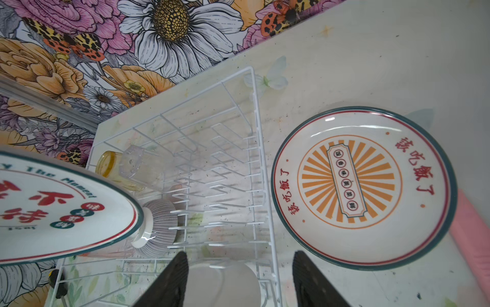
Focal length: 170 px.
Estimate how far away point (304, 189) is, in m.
0.258
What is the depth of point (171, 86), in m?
0.595
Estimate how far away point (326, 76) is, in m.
0.318
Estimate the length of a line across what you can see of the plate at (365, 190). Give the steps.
Physical size ≈ 19.0 cm
Opposite edges: (364, 107), (364, 269)
Size in the image = 269 − 107 = 162 px
